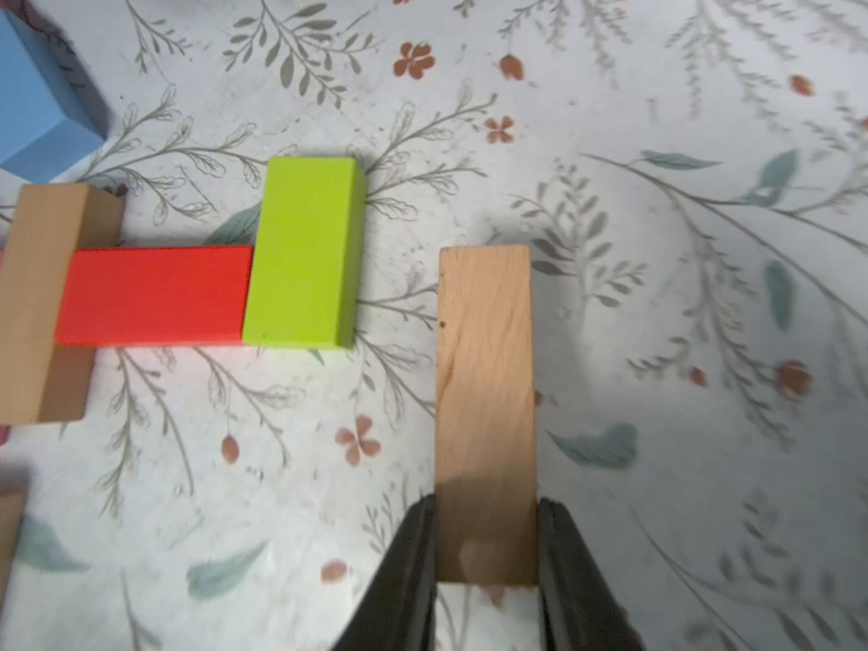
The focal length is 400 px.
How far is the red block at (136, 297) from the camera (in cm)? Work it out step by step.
Actual size ≈ 6.0 cm
Edges: (62, 299), (245, 295)
Apparent size = sqrt((245 - 62)^2 + (299 - 295)^2) = 183 px
Distance from the camera = focal length * actual size / apparent size = 400 * 6.0 / 183 = 13.1 cm
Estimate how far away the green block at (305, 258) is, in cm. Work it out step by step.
Actual size ≈ 6.0 cm
Edges: (297, 347), (314, 158)
Apparent size = sqrt((314 - 297)^2 + (347 - 158)^2) = 190 px
Distance from the camera = focal length * actual size / apparent size = 400 * 6.0 / 190 = 12.6 cm
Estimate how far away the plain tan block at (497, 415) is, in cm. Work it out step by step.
Actual size ≈ 2.3 cm
Edges: (436, 415), (534, 415)
Apparent size = 534 - 436 = 98 px
Distance from the camera = focal length * actual size / apparent size = 400 * 2.3 / 98 = 9.4 cm
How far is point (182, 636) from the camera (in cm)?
12.1
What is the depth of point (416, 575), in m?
0.071
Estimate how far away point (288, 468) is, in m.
0.131
